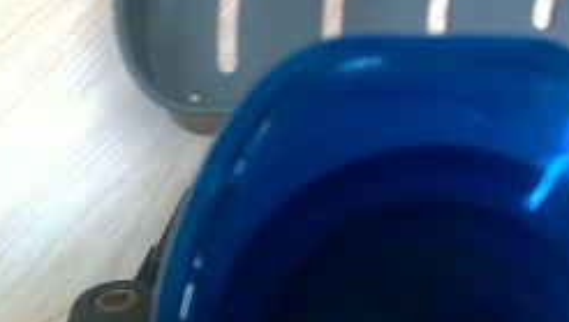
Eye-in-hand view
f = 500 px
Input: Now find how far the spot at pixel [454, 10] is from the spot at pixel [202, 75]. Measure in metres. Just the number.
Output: 0.100
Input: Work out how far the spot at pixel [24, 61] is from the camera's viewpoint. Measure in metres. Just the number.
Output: 0.197
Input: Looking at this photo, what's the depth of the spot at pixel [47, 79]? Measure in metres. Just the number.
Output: 0.197
